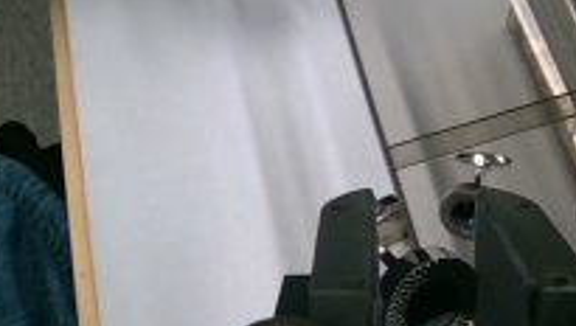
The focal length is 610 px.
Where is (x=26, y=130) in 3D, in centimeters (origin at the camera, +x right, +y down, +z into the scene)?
(-17.9, -2.2, 45.6)

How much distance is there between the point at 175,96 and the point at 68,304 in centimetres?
11.7

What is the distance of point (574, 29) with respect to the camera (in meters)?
0.212

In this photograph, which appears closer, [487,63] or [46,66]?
[487,63]

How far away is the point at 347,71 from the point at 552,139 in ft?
0.328

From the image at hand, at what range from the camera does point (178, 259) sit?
27.1cm

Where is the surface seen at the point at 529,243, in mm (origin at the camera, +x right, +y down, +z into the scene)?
(34, 11, 81)

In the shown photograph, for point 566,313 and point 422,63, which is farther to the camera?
point 422,63

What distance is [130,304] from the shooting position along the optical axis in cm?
26.7

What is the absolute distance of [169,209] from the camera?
0.920 feet

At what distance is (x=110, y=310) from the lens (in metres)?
0.268

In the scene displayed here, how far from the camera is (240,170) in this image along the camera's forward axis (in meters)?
0.282

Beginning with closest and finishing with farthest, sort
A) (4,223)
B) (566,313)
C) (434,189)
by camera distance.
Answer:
(566,313) → (434,189) → (4,223)

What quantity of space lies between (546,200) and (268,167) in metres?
0.123

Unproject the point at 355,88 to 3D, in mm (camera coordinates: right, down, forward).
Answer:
(33, -35, 288)

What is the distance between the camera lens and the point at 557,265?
74mm

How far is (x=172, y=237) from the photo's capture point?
275 millimetres

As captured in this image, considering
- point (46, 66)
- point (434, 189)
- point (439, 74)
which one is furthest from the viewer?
point (46, 66)

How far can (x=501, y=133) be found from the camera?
0.265m

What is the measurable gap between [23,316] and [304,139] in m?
0.152

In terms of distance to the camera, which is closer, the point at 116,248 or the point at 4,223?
the point at 116,248

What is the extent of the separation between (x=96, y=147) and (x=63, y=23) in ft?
0.277

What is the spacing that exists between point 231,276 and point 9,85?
3.369 feet
